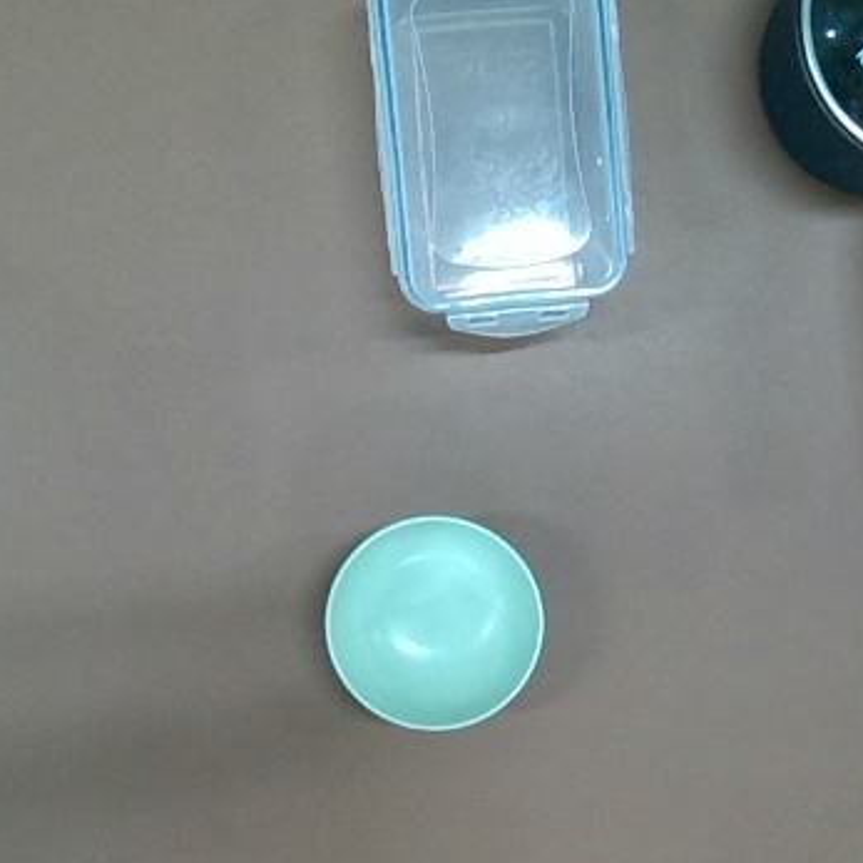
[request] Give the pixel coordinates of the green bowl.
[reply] column 433, row 623
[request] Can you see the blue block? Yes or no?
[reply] No.
